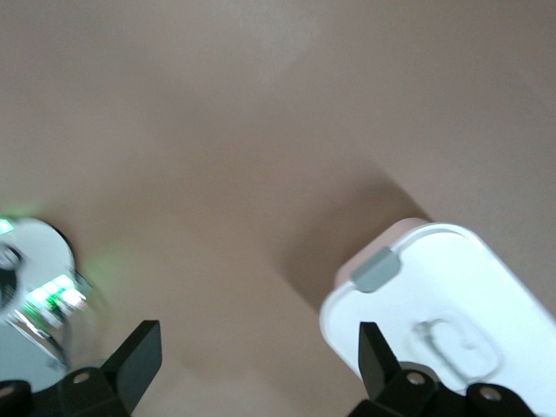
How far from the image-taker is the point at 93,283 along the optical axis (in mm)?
664

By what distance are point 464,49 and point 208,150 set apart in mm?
425

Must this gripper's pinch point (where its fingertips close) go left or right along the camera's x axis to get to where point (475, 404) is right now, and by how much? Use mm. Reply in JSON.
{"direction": "right", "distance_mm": 63}

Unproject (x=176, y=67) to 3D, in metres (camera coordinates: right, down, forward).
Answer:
(-0.169, -0.236, 0.545)

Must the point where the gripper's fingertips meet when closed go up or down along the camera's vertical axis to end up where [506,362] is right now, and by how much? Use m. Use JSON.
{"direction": "down", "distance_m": 0.137}

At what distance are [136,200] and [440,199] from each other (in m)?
0.527

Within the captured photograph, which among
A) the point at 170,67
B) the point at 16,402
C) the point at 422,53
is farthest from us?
the point at 170,67

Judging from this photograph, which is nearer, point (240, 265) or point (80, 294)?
point (240, 265)

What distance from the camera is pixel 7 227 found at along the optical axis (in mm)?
626

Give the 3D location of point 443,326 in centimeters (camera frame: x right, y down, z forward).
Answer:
(21.3, 14.9, 43.8)

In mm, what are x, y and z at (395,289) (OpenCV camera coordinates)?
(147, 99, 429)

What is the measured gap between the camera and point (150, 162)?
0.589 m

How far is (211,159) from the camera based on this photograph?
57.5cm

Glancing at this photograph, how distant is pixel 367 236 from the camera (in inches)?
22.70

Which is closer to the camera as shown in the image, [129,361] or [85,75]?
[129,361]

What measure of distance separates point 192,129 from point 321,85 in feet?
0.739

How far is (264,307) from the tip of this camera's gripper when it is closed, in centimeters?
48.2

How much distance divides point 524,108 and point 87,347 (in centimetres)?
91.2

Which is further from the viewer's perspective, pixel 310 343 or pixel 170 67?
pixel 310 343

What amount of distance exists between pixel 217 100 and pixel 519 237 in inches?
21.37

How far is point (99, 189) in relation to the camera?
2.011ft

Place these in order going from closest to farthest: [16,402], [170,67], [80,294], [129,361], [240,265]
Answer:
[16,402]
[129,361]
[170,67]
[240,265]
[80,294]

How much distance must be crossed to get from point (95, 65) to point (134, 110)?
0.316 ft

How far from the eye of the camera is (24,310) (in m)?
0.570

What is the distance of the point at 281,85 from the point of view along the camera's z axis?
53.4cm

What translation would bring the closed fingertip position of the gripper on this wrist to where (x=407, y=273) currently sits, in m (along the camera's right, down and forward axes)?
(0.169, 0.014, 0.258)

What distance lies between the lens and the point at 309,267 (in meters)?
0.602
